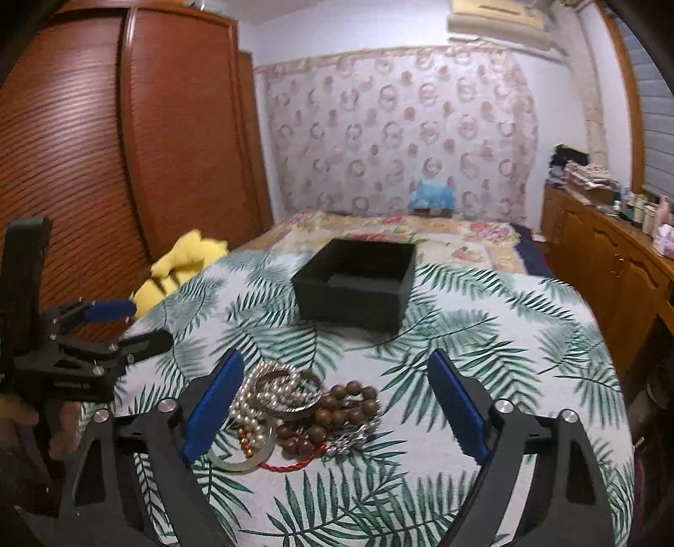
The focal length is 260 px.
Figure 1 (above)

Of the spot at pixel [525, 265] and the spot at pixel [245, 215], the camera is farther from the spot at pixel [245, 215].
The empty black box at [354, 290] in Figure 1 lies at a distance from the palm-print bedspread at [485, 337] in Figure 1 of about 16 cm.
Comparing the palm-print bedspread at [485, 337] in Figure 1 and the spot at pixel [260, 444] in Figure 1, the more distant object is the palm-print bedspread at [485, 337] in Figure 1.
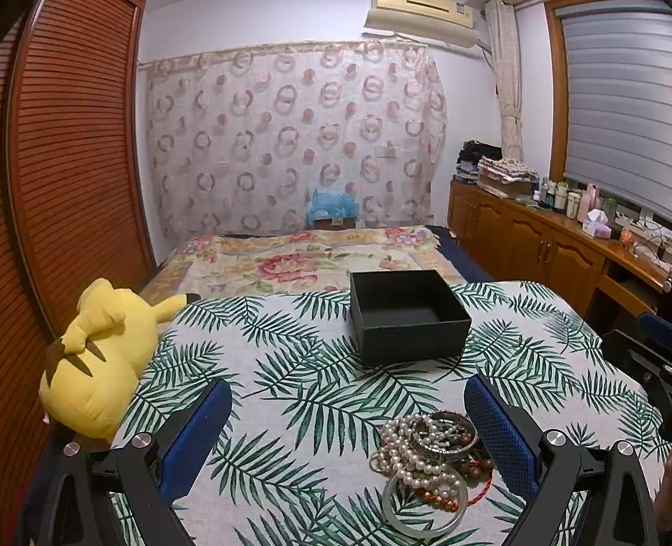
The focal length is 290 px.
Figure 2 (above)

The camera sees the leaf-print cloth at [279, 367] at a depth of 32 cm.
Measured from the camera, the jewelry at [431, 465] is 18 cm away.
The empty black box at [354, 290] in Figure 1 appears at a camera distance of 27 cm.
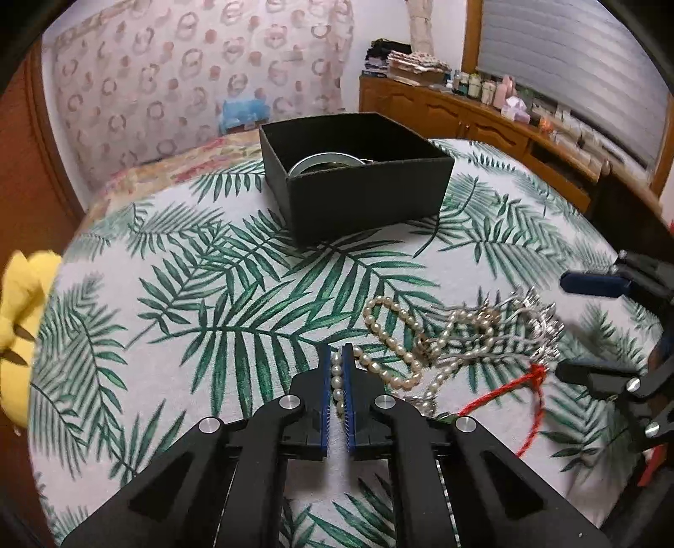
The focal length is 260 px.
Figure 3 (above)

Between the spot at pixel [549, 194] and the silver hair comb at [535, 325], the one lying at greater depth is the spot at pixel [549, 194].
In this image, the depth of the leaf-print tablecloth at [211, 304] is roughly 15 cm.
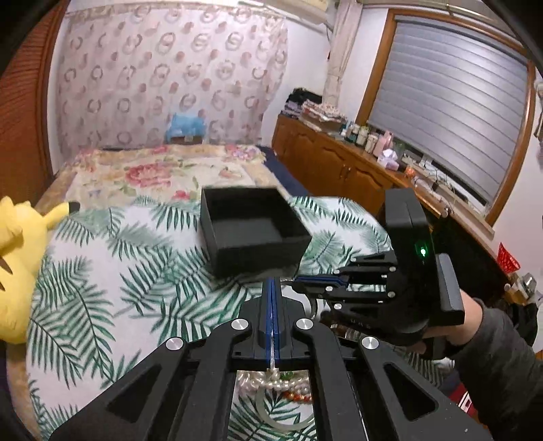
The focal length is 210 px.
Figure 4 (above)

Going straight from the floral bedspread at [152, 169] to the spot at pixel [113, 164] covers 29 cm.
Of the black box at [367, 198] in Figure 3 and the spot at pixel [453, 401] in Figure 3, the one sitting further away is the black box at [367, 198] in Figure 3.
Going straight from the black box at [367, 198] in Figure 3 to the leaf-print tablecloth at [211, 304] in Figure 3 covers 12 cm.
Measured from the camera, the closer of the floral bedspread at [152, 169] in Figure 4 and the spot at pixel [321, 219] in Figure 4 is the spot at pixel [321, 219] in Figure 4.
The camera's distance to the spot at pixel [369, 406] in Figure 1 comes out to 18 cm.
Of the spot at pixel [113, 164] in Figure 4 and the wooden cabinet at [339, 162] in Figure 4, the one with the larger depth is the wooden cabinet at [339, 162] in Figure 4.
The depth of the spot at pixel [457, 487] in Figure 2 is 17 cm.
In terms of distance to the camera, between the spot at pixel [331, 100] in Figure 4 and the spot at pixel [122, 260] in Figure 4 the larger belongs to the spot at pixel [331, 100] in Figure 4.
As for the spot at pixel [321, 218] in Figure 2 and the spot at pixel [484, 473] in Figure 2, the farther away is the spot at pixel [321, 218] in Figure 2.
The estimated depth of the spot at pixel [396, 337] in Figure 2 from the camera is 30 cm.
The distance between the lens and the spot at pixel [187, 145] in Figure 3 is 151 cm.
